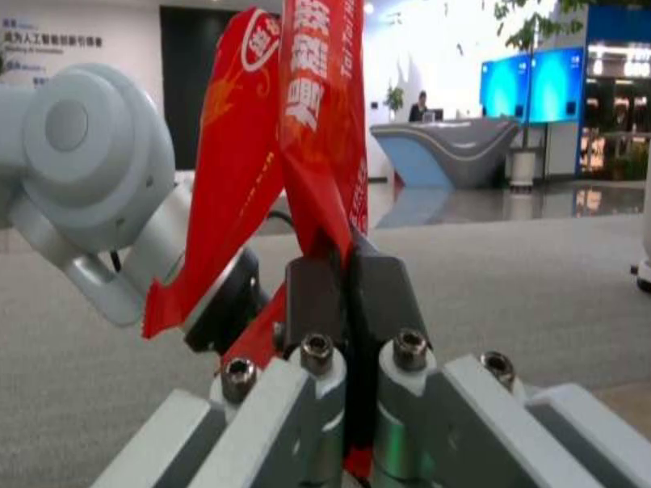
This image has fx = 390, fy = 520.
Seen from the camera, the point at 258,149 lies at a depth of 0.136 metres.
Seen from the camera, the point at 540,334 lies at a depth of 1.353 metres.
Seen from the camera, the point at 477,273 lies at a depth of 2.021 metres.
Seen from the camera, the point at 475,262 lies at a depth of 2.231 metres.
Seen from the camera, the point at 532,368 lies at a depth of 1.122 metres.
Seen from the camera, the point at 123,415 lies at a depth of 0.906 metres.
